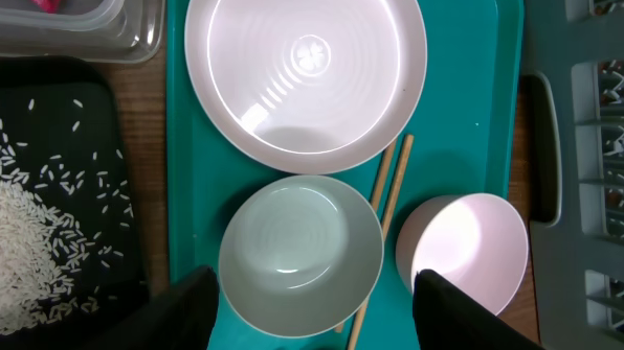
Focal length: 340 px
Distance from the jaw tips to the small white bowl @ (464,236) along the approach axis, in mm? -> 195 millimeters or so.
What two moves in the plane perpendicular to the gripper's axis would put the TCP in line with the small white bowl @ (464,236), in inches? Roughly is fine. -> Move 6 inches right and 5 inches down.
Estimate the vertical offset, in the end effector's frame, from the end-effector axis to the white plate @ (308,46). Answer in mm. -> Shift 37 millimeters up.
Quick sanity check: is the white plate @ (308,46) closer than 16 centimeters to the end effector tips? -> nope
